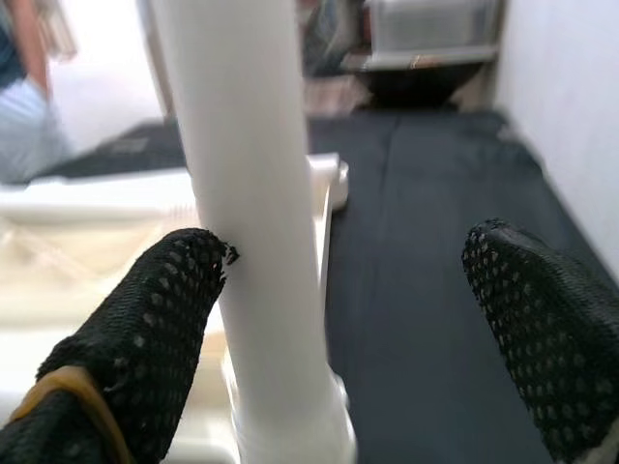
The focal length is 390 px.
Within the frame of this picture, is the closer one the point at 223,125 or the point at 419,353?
the point at 223,125

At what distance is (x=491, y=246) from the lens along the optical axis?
0.279ft

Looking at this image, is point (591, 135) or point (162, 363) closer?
point (162, 363)

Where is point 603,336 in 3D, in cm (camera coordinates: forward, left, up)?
(5.7, -4.2, -1.6)

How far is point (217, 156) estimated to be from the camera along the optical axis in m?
0.089

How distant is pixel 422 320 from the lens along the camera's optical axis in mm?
292

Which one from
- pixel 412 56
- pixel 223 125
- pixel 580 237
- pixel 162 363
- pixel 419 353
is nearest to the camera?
pixel 162 363

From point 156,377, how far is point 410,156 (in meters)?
0.560

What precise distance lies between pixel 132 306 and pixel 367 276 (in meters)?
0.292

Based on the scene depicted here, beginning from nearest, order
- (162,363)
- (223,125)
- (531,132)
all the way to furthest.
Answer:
(162,363)
(223,125)
(531,132)

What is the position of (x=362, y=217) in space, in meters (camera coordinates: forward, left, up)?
(0.431, -0.057, 0.012)

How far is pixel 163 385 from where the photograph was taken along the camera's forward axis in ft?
0.209

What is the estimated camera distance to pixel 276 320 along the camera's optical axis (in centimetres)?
10.9

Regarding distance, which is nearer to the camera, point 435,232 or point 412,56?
point 435,232

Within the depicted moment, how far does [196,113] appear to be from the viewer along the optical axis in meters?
0.085

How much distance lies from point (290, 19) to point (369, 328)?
24.1 cm

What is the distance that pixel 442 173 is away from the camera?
514mm

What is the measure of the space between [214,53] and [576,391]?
88 millimetres

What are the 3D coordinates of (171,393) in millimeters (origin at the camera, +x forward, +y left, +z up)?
(66, 23, -28)

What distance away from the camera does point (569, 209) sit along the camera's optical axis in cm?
41.3

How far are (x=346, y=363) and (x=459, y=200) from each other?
26.4 centimetres

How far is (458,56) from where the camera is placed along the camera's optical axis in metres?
0.808

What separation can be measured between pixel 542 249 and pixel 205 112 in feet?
0.241
